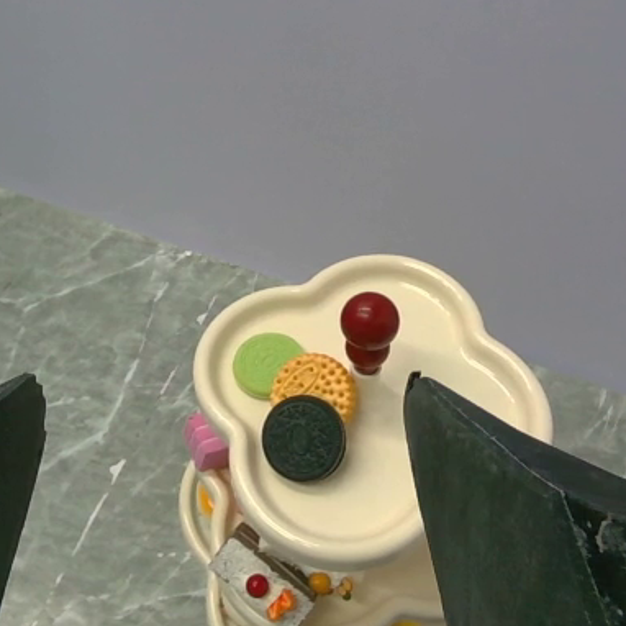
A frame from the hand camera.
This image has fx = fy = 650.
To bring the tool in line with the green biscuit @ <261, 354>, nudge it right.
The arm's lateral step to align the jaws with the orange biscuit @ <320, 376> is 4.5 centimetres right.
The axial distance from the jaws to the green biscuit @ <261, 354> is 14.9 centimetres.
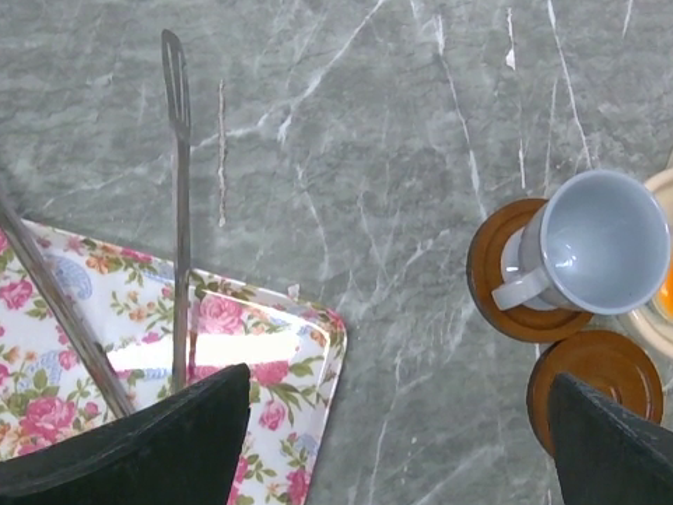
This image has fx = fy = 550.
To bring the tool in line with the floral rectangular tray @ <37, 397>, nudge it left.
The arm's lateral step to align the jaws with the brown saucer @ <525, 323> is 8.2 centimetres right.
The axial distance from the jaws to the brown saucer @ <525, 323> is 17.5 centimetres.
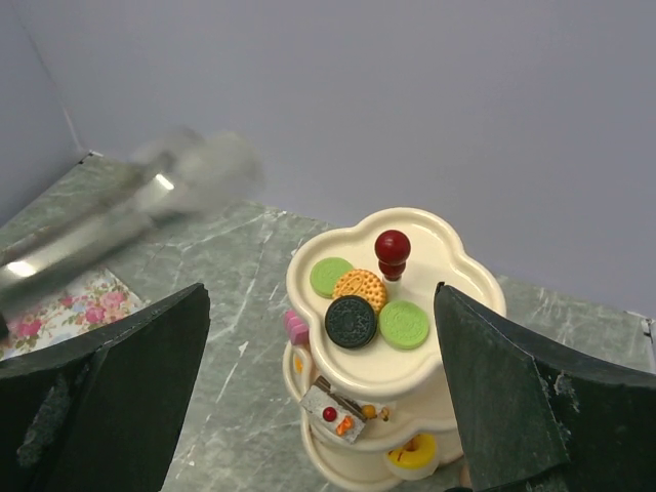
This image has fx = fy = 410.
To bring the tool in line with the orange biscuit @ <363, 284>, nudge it right.
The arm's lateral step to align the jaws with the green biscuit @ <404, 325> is 6.4 centimetres right.
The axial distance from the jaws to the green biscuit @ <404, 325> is 9.0 centimetres.
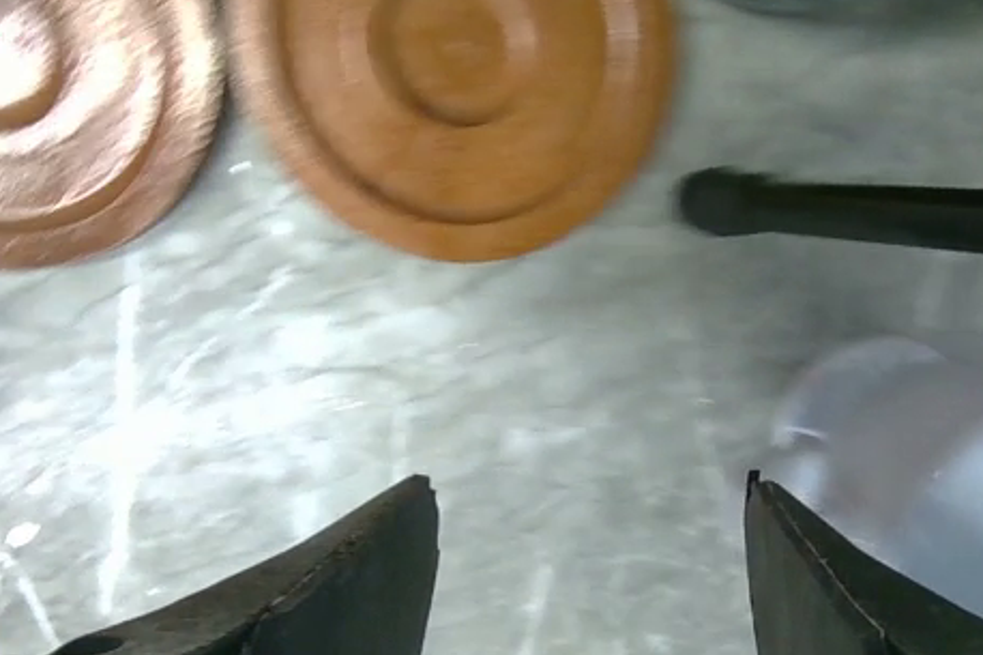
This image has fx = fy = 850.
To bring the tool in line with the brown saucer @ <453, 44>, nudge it left.
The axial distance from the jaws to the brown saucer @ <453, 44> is 12.1 centimetres.
